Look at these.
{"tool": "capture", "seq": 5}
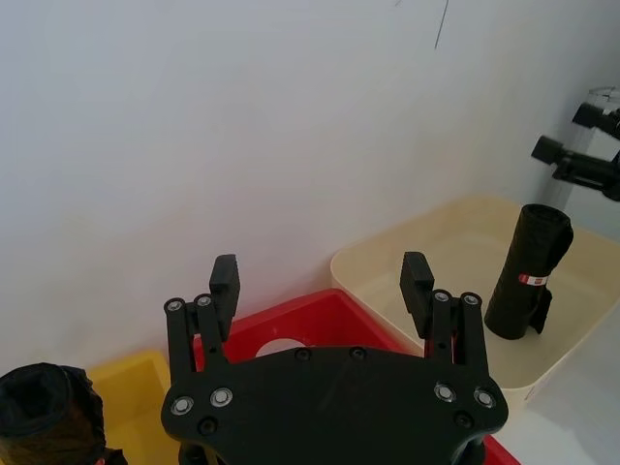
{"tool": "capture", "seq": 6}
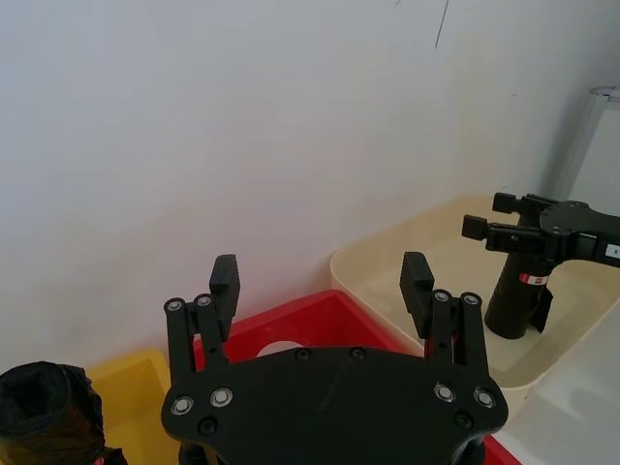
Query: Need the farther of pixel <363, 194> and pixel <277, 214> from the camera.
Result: pixel <363, 194>
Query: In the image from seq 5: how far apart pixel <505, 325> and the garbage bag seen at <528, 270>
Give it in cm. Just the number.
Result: 8.9
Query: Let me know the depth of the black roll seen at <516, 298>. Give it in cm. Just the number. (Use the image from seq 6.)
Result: 43.0
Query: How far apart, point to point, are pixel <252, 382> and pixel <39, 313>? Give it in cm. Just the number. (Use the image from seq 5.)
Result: 26.3
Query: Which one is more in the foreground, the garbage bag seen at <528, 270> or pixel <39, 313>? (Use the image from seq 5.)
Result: pixel <39, 313>
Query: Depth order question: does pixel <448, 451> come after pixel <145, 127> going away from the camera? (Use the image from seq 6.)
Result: No.
